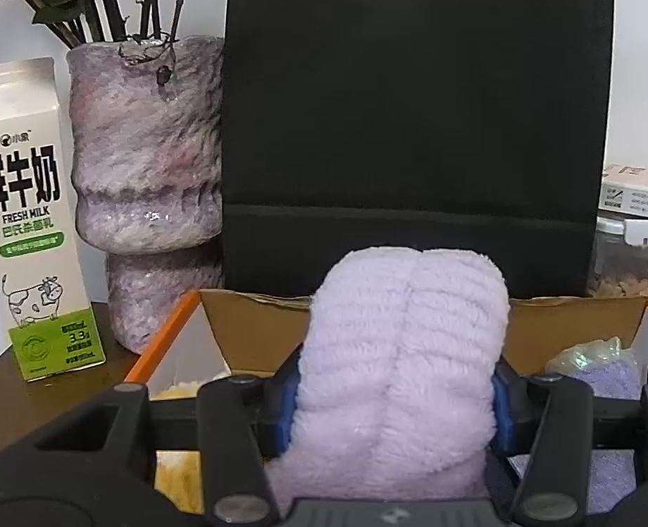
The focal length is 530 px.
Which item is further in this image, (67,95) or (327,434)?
(67,95)

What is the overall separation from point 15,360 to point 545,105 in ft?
1.49

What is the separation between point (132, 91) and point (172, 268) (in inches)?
5.22

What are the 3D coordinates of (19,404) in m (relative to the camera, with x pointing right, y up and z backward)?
(-0.231, -0.108, -0.337)

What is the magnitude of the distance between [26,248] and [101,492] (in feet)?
1.09

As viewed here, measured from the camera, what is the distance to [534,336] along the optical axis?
34.3 cm

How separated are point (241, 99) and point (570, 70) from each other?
0.21 metres

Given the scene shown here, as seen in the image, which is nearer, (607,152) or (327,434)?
(327,434)

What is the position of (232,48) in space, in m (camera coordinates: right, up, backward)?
(-0.063, 0.137, -0.317)

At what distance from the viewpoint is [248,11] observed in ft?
1.01

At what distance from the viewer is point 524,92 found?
0.974 ft

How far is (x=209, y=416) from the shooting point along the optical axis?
91 millimetres

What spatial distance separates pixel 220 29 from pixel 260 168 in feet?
0.56

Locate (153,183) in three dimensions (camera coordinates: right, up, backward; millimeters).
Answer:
(-116, 52, -340)

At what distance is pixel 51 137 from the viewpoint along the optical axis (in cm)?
32.4

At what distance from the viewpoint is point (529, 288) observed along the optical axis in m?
0.34

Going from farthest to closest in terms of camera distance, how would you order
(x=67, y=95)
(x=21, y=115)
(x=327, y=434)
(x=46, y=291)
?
(x=67, y=95)
(x=46, y=291)
(x=21, y=115)
(x=327, y=434)

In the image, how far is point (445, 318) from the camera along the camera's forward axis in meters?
0.13

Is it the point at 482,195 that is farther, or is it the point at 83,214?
the point at 83,214

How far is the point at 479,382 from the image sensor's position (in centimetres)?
11.5

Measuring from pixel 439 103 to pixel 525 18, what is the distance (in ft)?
0.25

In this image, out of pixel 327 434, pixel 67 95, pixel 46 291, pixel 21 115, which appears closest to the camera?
pixel 327 434

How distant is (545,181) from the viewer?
314mm
